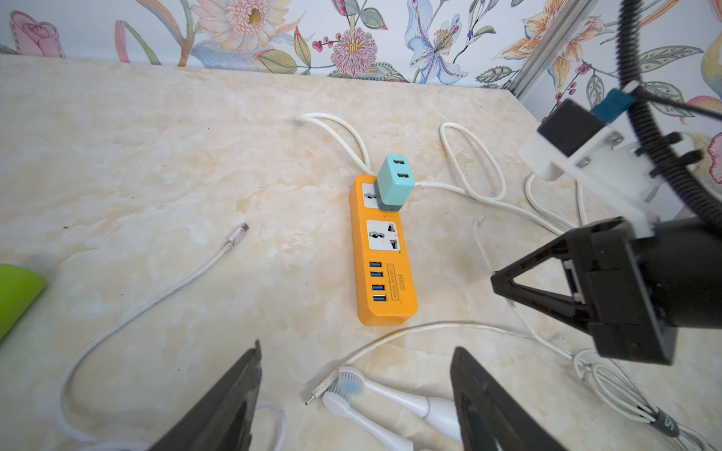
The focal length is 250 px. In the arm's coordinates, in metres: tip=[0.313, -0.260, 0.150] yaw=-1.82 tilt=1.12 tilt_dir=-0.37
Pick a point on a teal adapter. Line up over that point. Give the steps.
Teal adapter: pixel (395, 183)
Where the gripper would land: (315, 394)
Gap right in the picture ≈ 0.056 m
Gap up in the picture ≈ 0.163 m
Picture right, in the arm's axes = (cos(yaw), sin(yaw)) = (cos(-1.82), sin(-1.82)) = (-0.247, -0.969)
Picture up, in the arm's axes = (-sin(yaw), cos(yaw)) = (0.969, -0.247)
Move = gap right × picture right + gap up × picture up = 0.056 × (-0.247, -0.969) + 0.163 × (0.969, -0.247) = (0.144, -0.095) m
New position = tip + move = (0.313, -0.260) + (0.144, -0.095) = (0.457, -0.355) m
Distance to move = √(0.144² + (-0.095)²) = 0.173 m
Lined up before the move (within 0.02 m)? 0.173 ≥ 0.02, so no
